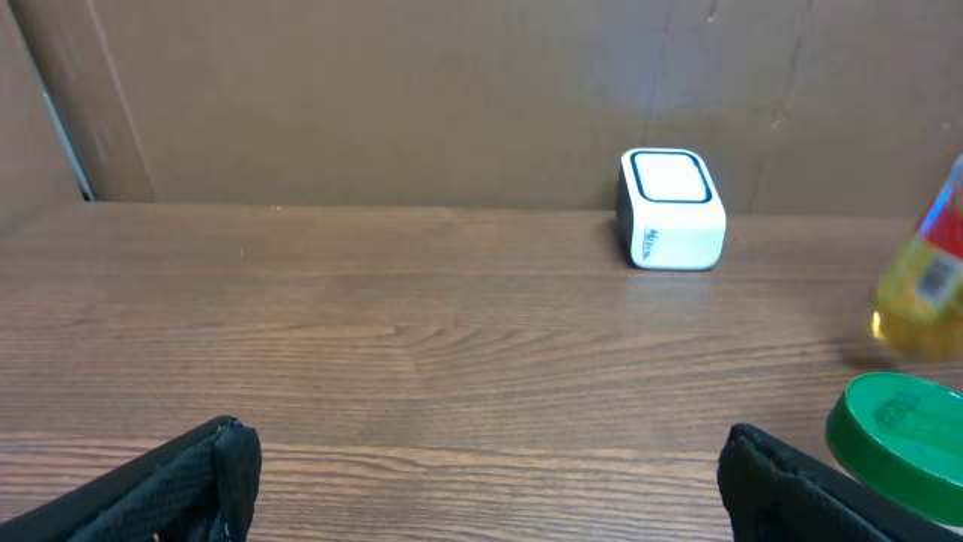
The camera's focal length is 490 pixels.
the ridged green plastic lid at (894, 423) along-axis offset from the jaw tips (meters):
0.092
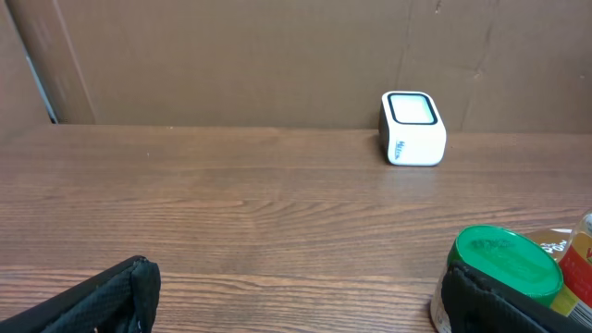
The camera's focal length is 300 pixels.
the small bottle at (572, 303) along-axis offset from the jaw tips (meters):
0.073
